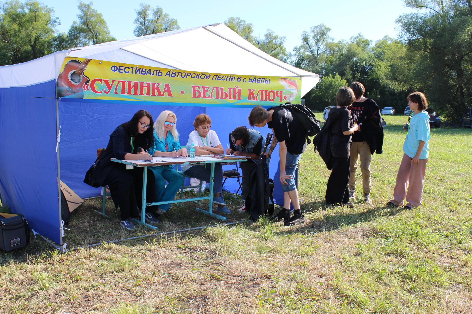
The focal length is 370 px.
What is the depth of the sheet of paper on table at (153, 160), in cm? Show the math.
Edges: (140, 161), (168, 159)
Real size ≈ 31.6 cm
Size in the image = √((168 - 140)² + (161 - 159)²) = 28 px
Depth = focal length × real size / size in the image = 370 × 31.6 / 28 = 417.6 cm
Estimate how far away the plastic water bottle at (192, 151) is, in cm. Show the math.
Edges: (192, 143), (192, 158)
Real size ≈ 18.9 cm
Size in the image = 158 - 143 = 15 px
Depth = focal length × real size / size in the image = 370 × 18.9 / 15 = 466.2 cm
